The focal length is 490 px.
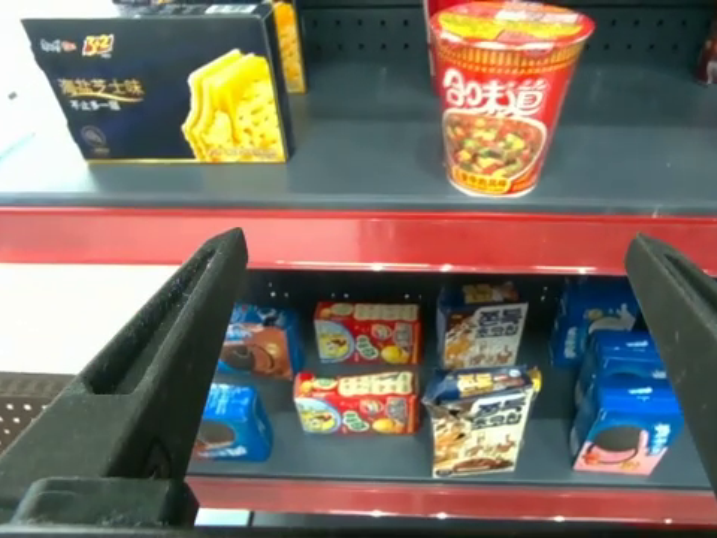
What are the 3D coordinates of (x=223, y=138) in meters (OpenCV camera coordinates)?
(-0.091, -0.090, 0.345)

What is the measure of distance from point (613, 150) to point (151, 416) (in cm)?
35.7

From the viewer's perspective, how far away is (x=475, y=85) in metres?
0.26

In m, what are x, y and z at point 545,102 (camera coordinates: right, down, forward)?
(0.103, -0.091, 0.260)

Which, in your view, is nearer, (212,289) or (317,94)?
(212,289)

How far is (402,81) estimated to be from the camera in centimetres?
46.6

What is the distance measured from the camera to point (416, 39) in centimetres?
50.0

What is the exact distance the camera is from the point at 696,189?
299mm

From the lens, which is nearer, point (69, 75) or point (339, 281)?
point (69, 75)

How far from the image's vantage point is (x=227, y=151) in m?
0.35

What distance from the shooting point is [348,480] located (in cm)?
56.1

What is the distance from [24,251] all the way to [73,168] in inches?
2.59

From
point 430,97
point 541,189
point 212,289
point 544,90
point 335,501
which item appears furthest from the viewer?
point 335,501

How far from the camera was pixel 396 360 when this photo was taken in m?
0.67

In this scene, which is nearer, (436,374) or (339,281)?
(436,374)

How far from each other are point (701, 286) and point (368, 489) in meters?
0.53

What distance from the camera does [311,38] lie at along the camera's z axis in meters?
0.51

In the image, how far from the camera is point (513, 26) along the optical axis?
0.26m

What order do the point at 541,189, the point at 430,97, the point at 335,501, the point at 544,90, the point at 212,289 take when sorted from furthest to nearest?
the point at 335,501 > the point at 430,97 > the point at 541,189 > the point at 544,90 > the point at 212,289

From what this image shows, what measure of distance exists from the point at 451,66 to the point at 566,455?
48.3 cm

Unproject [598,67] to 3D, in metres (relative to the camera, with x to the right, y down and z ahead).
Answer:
(0.242, -0.202, 0.473)

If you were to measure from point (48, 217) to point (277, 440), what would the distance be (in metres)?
0.38
